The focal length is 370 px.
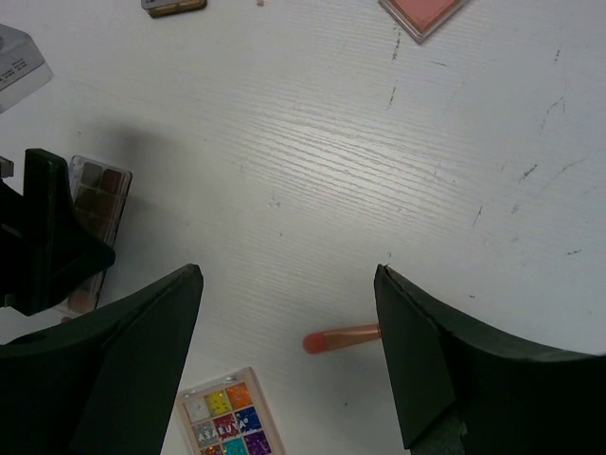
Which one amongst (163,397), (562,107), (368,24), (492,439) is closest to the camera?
(492,439)

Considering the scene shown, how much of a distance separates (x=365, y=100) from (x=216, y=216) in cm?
14.3

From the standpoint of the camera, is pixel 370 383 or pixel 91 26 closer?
pixel 370 383

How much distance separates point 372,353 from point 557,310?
12.7 centimetres

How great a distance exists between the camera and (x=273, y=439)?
28.0cm

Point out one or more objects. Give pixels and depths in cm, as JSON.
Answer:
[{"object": "multicolour palette", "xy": [222, 417], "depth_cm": 28.6}]

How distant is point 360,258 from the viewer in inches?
10.64

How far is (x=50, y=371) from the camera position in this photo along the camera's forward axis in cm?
6.2

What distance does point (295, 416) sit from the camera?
0.914ft

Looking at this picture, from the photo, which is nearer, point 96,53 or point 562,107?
point 562,107

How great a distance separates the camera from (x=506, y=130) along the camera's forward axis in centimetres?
25.1

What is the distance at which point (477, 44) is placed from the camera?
0.836ft

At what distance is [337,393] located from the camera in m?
0.273

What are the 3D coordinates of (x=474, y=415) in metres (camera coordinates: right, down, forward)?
(0.031, 0.033, 0.066)

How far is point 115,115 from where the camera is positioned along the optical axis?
310 mm

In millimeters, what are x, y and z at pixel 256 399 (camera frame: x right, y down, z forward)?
(-36, 127, 281)

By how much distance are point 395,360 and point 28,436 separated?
0.096 meters

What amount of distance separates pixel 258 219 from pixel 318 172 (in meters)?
0.058
